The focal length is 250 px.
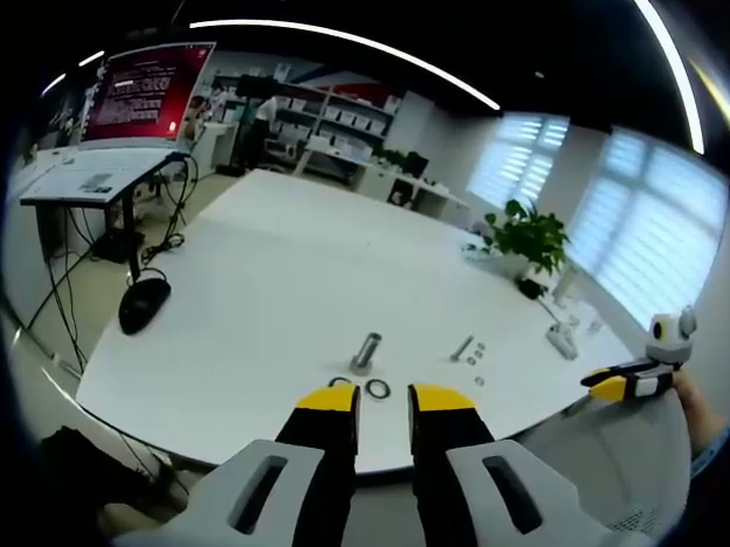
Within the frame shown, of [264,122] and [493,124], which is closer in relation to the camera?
[264,122]

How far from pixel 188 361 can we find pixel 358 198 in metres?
1.085

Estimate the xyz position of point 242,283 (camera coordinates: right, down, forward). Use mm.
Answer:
(-218, 17, 404)

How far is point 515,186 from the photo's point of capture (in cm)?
341.3

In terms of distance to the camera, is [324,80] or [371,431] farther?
[324,80]

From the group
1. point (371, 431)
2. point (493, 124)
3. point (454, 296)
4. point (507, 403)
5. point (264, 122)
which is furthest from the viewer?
point (493, 124)

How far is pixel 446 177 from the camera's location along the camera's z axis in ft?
17.995

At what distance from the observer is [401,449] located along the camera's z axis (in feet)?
0.807

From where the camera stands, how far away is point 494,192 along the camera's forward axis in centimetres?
387.4

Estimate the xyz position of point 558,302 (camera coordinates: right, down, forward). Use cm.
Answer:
(102.2, 15.2, 101.4)

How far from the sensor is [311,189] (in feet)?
3.438

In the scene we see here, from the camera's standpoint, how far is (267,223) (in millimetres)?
626

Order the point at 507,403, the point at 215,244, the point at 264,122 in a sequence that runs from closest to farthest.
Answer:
the point at 507,403 → the point at 215,244 → the point at 264,122

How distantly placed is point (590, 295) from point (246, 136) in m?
5.793

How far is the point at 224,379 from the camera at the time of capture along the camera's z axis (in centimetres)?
24.8

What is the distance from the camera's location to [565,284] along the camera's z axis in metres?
0.992

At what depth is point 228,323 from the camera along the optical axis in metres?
0.321

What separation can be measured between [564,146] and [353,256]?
399.5 cm

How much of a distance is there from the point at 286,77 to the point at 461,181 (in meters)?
4.932

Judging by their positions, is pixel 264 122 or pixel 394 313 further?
pixel 264 122

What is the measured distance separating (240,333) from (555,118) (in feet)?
16.021

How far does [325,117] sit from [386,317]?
244.59 inches

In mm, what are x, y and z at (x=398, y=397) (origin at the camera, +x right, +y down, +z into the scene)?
(45, 176, 316)
